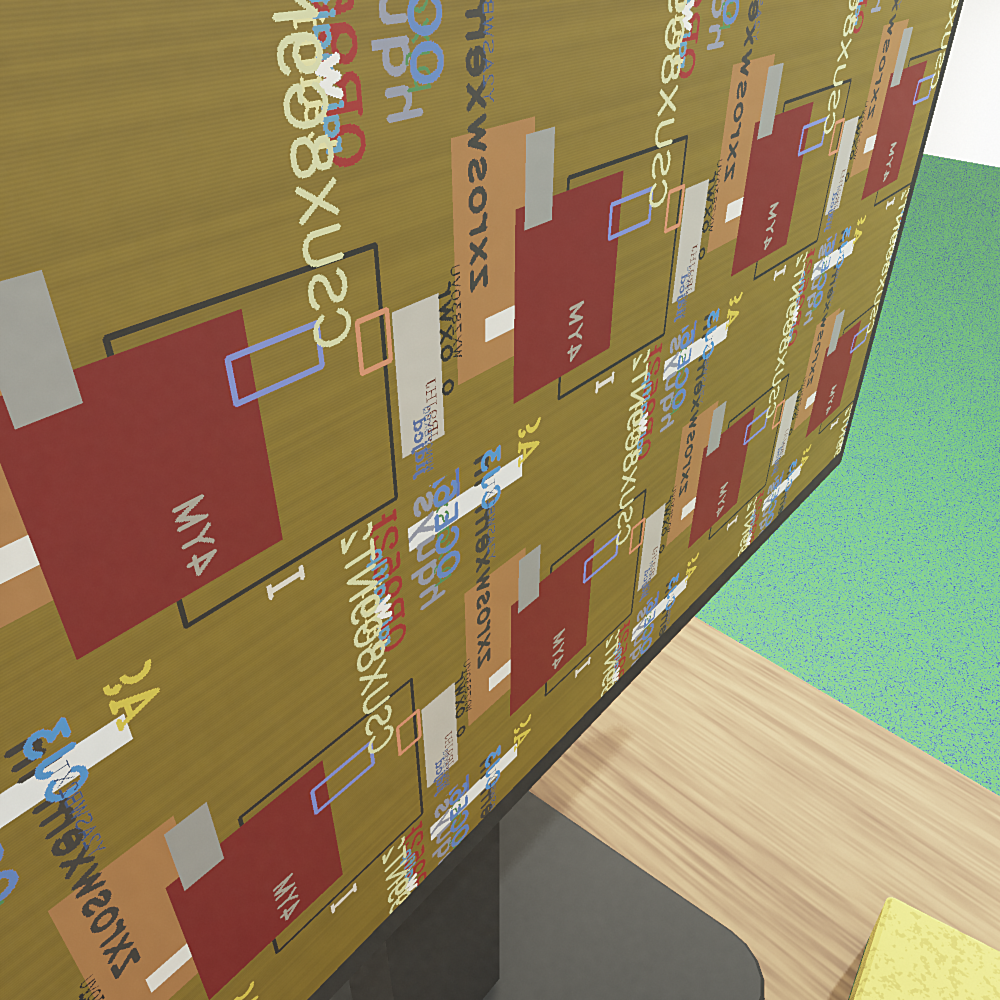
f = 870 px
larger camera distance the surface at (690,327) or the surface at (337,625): the surface at (690,327)
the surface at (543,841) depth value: 41.8 centimetres
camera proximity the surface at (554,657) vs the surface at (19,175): the surface at (19,175)
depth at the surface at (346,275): 14.3 centimetres
